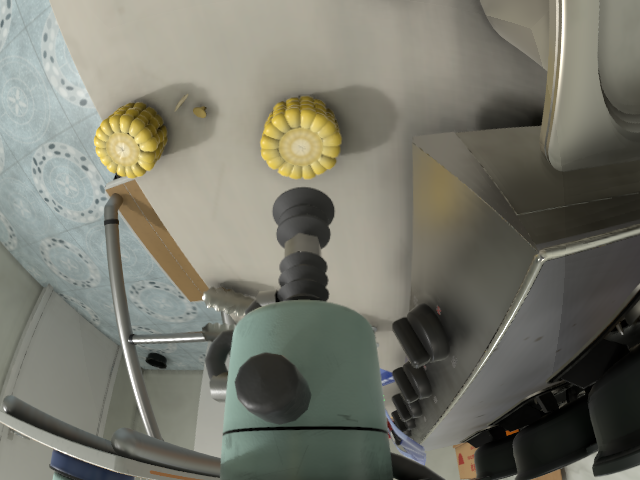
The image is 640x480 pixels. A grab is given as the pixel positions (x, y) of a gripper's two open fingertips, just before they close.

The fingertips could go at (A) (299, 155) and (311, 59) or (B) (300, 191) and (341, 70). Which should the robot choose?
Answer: B

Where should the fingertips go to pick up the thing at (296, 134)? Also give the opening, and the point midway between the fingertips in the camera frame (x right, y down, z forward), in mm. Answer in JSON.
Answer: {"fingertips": [[245, 132], [356, 134]], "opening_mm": 65, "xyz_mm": [-11, -62, 172]}

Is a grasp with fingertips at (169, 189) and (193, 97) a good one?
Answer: No

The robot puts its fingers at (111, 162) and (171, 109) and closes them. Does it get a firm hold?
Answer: Yes

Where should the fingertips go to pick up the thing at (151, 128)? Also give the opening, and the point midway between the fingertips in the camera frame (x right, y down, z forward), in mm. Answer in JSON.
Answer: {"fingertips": [[102, 101], [171, 168]], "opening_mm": 65, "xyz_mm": [-114, -65, 164]}

